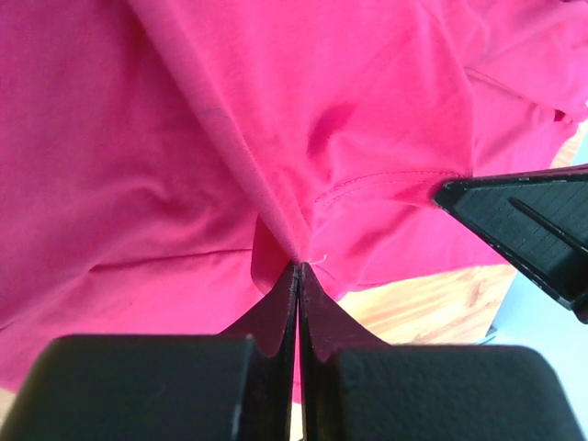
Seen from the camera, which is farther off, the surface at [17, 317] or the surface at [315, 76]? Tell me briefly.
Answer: I think the surface at [315, 76].
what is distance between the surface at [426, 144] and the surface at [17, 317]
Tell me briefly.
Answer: approx 19.1 centimetres
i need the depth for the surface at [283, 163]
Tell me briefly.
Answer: About 16.3 centimetres.
